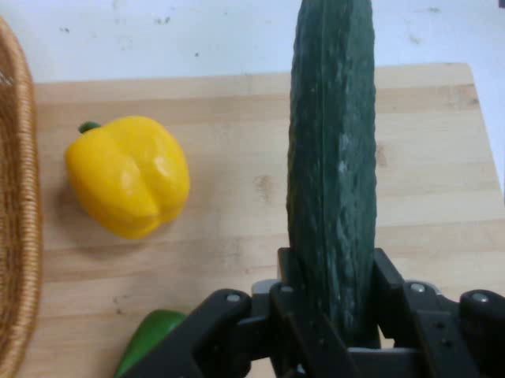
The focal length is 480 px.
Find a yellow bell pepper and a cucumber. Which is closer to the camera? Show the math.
Yellow bell pepper: pixel (127, 165), depth ≈ 29.9 cm
Cucumber: pixel (332, 206), depth ≈ 15.0 cm
Depths: 15.0 < 29.9
Answer: cucumber
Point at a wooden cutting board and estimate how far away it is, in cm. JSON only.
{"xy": [440, 222], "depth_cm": 36.8}
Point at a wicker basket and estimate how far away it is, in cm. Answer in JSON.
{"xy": [20, 216], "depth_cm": 29.9}
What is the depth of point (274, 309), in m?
0.129
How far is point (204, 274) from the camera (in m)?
0.347
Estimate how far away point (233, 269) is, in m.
0.349
